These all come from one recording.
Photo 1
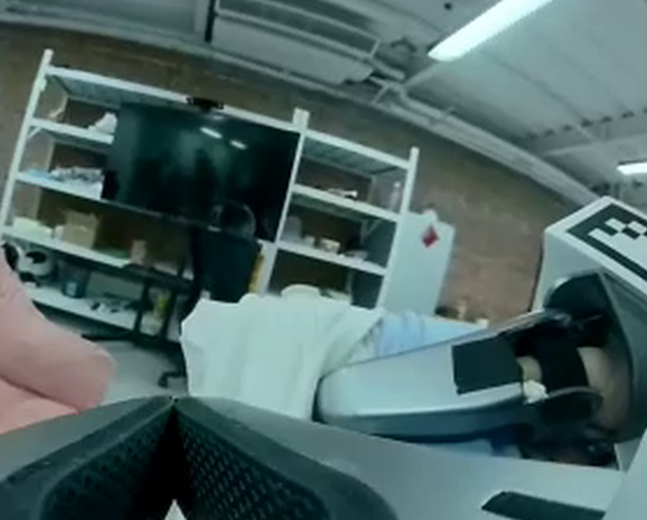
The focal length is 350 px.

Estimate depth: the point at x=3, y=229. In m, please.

1.78 meters.

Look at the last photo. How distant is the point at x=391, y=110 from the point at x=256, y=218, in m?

1.90 meters.

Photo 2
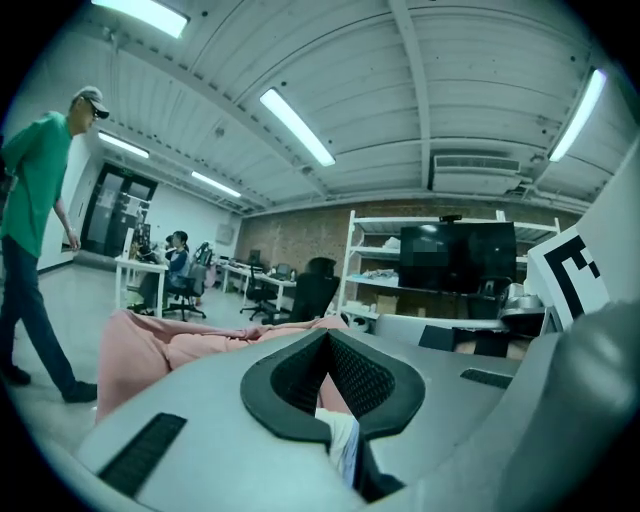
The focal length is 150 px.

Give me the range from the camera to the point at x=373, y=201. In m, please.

2.76 meters.

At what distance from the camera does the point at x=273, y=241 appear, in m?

3.95 meters.

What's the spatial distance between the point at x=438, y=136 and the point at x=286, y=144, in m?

2.18 meters.

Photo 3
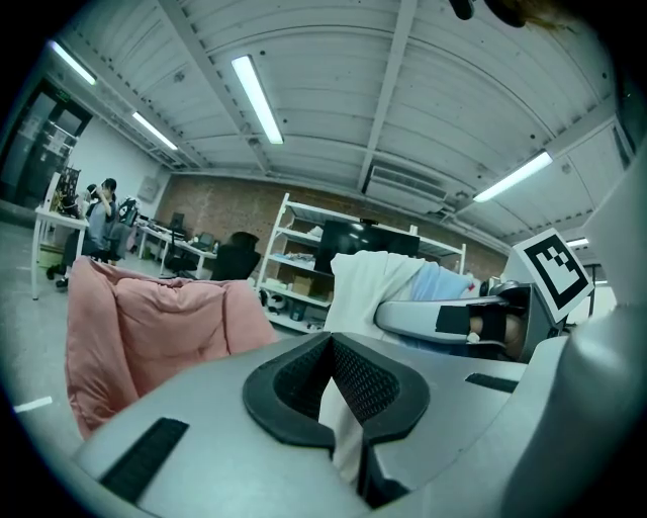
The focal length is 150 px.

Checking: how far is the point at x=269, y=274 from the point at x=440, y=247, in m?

2.90 meters.

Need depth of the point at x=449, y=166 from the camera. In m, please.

1.67 meters.

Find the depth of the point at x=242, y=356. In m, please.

0.08 meters.

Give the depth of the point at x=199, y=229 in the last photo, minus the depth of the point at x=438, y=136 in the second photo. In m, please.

1.51 meters.

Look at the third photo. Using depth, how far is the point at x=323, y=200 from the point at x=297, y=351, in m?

3.02 meters.

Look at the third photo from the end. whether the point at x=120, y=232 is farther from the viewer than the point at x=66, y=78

Yep.

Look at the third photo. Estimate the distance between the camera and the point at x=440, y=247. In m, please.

2.06 meters.

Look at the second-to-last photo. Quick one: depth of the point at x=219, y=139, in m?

1.89 meters.

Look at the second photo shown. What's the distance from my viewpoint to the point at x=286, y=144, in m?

2.05 meters.

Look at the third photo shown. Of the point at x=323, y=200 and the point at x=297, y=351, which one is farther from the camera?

The point at x=323, y=200.

